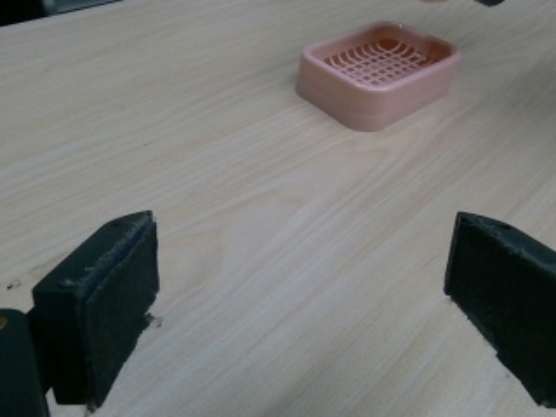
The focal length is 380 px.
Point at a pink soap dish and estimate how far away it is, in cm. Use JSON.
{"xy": [377, 72], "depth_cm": 31.0}
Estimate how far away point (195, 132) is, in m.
0.271
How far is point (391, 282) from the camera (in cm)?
19.6
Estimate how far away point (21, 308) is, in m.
0.176
